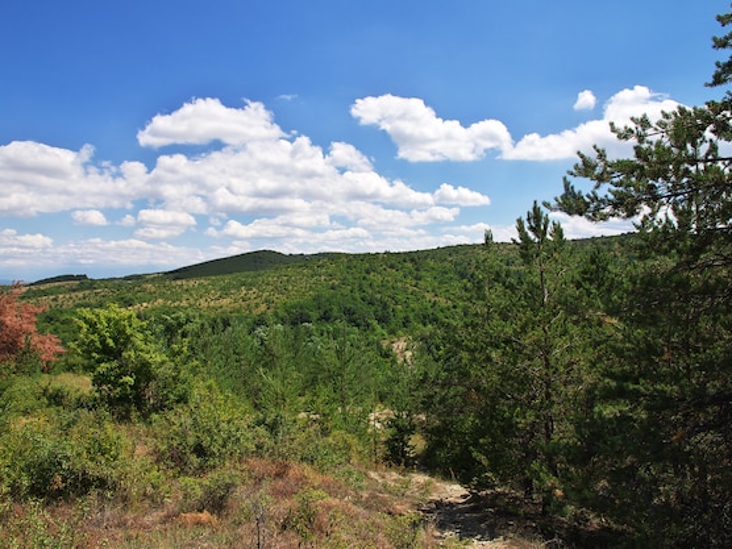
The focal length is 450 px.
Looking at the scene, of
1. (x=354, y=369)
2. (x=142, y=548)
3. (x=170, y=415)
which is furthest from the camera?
(x=354, y=369)

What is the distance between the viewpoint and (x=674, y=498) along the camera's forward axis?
6924 millimetres

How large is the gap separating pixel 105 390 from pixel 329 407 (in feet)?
39.9

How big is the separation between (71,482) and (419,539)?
6.32 m

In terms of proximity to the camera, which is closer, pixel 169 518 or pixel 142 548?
pixel 142 548

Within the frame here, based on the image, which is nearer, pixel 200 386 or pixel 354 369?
pixel 200 386

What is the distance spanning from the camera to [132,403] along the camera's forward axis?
17493 mm

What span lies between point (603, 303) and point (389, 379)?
32720 mm

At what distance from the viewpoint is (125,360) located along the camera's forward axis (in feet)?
56.2

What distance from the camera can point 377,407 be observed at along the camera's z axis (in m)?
39.2

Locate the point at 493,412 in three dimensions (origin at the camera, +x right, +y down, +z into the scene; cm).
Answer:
(352, 384, 1246)

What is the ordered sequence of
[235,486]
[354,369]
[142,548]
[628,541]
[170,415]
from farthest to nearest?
[354,369]
[170,415]
[235,486]
[628,541]
[142,548]

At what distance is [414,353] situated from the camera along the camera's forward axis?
36964mm

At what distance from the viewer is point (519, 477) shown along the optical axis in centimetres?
1169

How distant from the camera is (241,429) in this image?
11.9m

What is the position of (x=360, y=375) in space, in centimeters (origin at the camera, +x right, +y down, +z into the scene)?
(-46, 761, 3343)

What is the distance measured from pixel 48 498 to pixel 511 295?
1145cm

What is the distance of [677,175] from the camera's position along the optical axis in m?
6.73

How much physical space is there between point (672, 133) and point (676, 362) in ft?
11.8

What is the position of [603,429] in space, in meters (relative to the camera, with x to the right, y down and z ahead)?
(3.92, 2.57, 7.45)

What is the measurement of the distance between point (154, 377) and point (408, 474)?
11.9 m

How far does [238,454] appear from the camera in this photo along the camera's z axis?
10911 mm

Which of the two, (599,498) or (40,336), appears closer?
(599,498)
